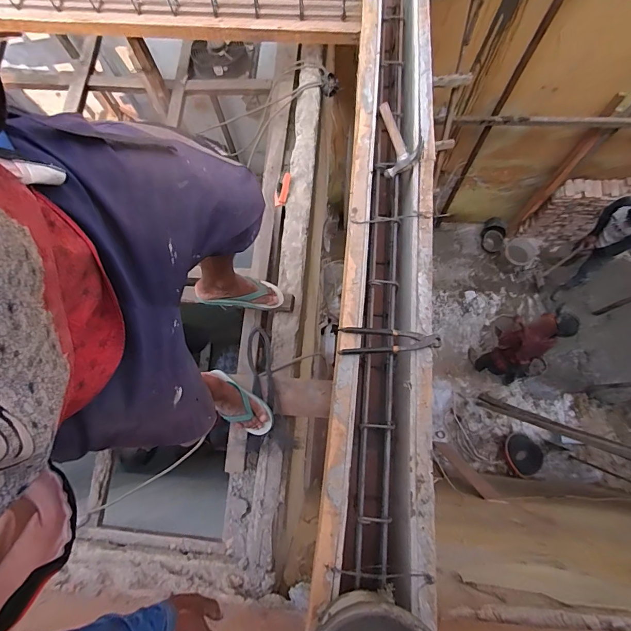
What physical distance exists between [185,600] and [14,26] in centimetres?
210.9

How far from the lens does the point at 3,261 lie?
232 millimetres

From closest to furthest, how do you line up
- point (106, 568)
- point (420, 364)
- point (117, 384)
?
point (117, 384) → point (420, 364) → point (106, 568)

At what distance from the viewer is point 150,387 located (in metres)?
0.57

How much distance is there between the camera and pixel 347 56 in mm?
1551

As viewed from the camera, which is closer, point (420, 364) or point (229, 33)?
point (420, 364)

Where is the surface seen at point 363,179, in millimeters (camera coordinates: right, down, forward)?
(119, -337, 935)

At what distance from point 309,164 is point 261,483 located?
45.53 inches

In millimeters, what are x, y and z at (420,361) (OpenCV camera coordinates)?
(227, 98, 815)

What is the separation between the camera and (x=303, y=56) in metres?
1.59

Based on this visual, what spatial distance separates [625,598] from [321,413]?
4.121 ft

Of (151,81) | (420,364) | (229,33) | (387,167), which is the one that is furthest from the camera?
(151,81)

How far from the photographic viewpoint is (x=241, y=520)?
4.203 ft

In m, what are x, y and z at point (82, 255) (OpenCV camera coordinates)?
(-0.253, -0.064, 0.410)

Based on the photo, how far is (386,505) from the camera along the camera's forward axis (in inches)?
30.12

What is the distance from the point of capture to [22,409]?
0.809 ft

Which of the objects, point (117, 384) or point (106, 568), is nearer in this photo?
point (117, 384)

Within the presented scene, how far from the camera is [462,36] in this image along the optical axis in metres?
2.17

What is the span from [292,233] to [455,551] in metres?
1.50

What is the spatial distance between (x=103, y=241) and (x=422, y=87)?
92.8 centimetres

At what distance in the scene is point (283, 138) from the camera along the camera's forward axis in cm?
165.0

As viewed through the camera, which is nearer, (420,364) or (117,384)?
(117,384)

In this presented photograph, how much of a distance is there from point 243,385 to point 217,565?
0.55 m
